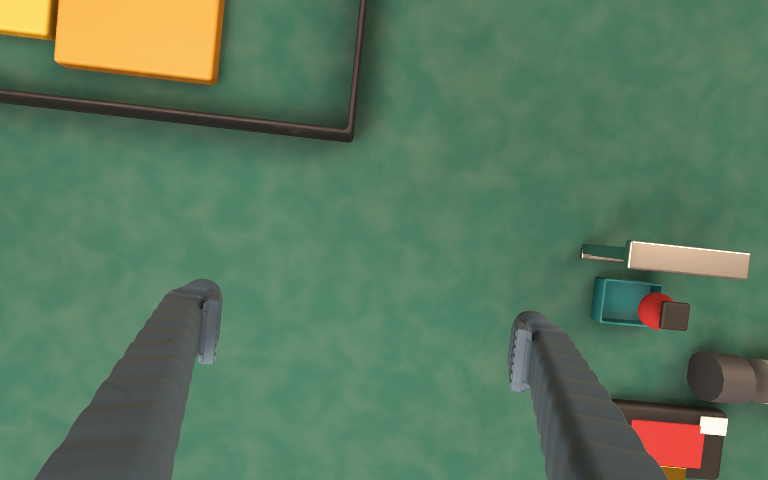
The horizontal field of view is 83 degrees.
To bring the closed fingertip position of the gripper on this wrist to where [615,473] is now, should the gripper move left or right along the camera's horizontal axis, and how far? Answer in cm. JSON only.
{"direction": "right", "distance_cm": 6.8}

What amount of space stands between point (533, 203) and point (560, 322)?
15.6cm

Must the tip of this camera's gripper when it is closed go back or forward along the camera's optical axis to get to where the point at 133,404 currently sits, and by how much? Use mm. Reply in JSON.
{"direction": "back", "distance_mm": 179}

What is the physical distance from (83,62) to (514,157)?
1.706ft

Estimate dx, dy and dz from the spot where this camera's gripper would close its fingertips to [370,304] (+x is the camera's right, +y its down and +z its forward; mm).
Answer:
(-6, 20, 249)

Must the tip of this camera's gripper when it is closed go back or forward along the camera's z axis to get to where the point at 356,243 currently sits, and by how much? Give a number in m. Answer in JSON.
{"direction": "forward", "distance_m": 0.245}

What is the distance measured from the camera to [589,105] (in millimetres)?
549

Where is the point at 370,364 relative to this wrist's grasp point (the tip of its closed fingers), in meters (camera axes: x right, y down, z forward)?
(-0.006, 0.095, 0.251)

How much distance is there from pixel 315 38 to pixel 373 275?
29.8 cm

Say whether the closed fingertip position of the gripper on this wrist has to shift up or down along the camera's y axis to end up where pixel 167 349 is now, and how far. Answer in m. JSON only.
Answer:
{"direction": "up", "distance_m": 0.020}

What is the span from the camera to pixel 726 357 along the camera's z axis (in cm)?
53.0

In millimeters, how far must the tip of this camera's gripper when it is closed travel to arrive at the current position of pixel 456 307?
275

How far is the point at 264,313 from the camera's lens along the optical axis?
54.0 cm

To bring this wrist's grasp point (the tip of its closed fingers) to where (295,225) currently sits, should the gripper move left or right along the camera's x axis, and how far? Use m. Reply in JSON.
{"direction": "left", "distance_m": 0.098}

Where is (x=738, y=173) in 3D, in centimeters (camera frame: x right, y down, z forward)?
(45.5, -8.5, 56.1)

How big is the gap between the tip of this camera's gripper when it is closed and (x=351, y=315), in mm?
252

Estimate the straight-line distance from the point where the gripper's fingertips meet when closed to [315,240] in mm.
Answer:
261

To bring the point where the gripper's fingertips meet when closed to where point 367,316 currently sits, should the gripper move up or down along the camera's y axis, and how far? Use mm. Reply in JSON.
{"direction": "down", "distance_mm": 35}

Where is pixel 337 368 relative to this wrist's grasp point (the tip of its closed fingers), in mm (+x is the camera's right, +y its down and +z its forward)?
(-47, 100, 250)

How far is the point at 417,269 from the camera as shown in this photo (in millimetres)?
547
